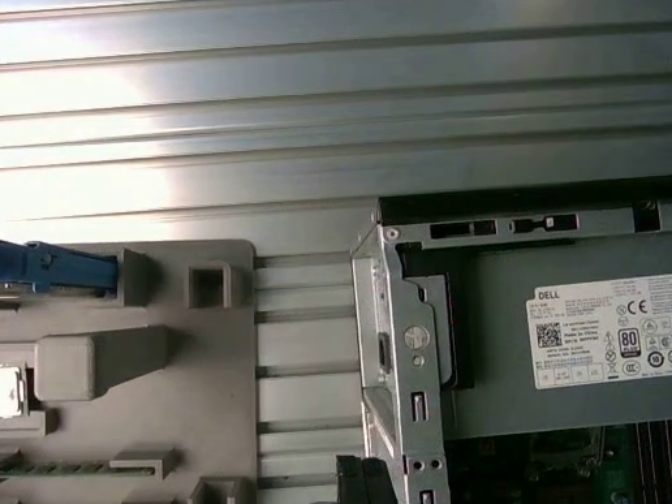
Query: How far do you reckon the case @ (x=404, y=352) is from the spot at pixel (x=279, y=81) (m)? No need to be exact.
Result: 0.26 meters.
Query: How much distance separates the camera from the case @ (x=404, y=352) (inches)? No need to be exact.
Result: 8 inches.
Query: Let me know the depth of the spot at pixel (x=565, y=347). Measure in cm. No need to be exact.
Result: 22 centimeters.
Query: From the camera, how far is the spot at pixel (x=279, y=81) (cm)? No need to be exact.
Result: 39 centimeters.
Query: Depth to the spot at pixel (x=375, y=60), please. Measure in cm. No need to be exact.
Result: 39 centimeters.
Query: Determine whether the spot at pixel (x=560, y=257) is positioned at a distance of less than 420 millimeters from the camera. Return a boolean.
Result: True
